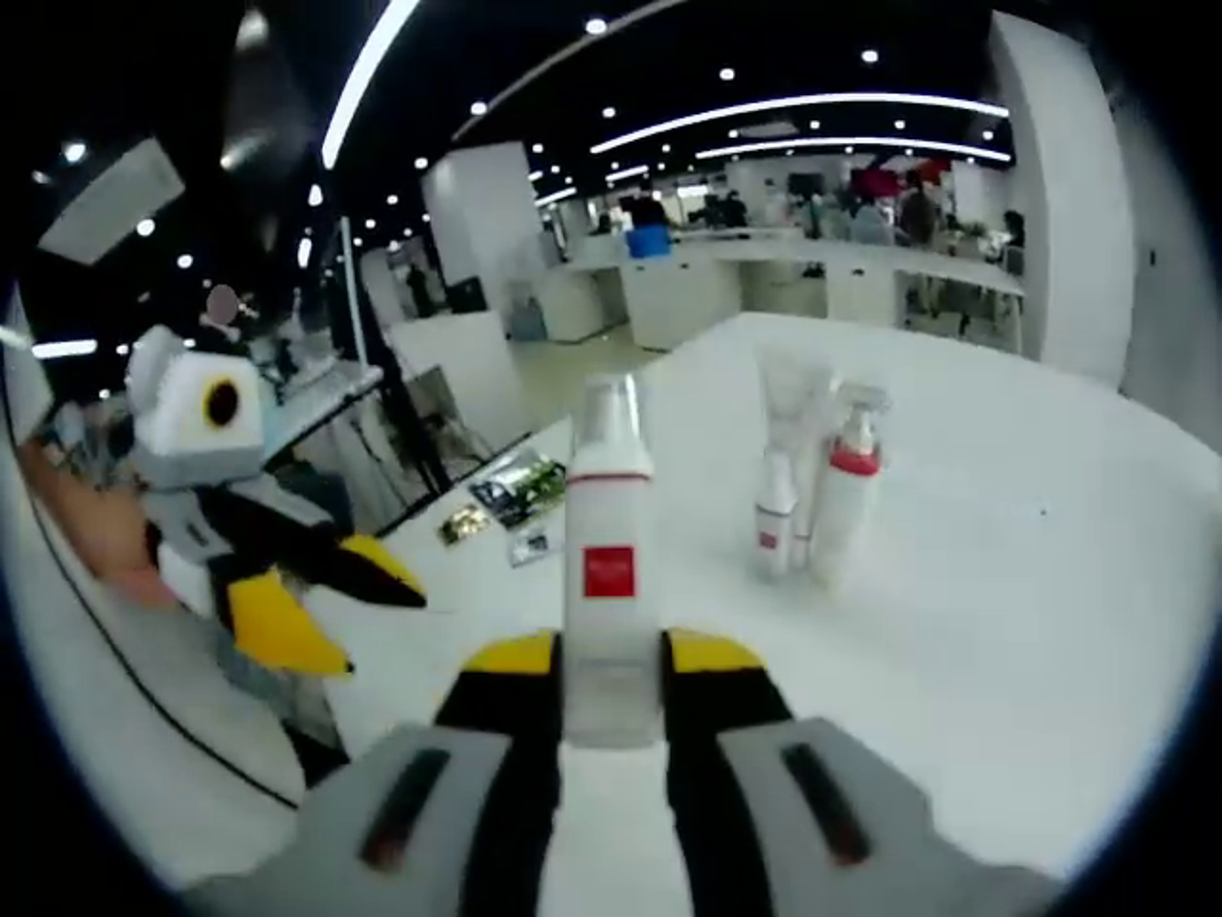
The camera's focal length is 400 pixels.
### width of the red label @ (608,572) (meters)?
0.014 meters or so.

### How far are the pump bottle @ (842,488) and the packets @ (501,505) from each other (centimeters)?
Roughly 39.4 centimeters.

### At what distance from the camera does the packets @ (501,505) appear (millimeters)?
The camera is 493 millimeters from the packets @ (501,505).

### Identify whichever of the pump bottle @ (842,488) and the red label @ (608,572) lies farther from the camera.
Farther: the pump bottle

